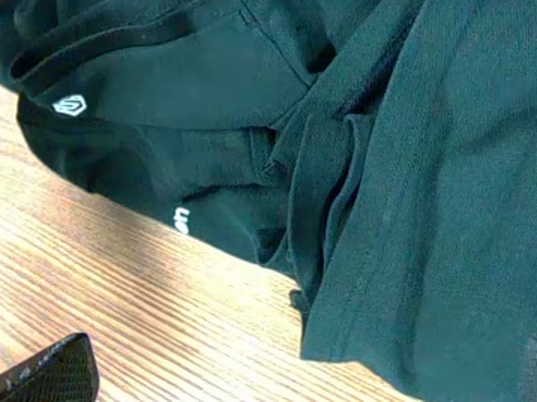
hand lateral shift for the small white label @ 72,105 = 5 inches left.
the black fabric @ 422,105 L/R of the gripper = Right.
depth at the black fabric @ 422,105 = 8 inches.
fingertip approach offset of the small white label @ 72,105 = 8 inches.
